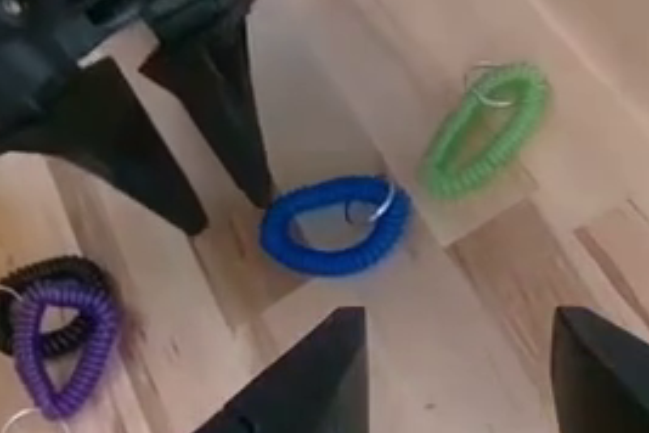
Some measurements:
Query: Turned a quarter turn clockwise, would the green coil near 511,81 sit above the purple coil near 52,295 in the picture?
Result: no
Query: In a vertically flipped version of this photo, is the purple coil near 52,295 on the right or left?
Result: left
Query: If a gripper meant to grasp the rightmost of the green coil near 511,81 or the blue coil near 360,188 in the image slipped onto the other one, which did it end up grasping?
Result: the blue coil
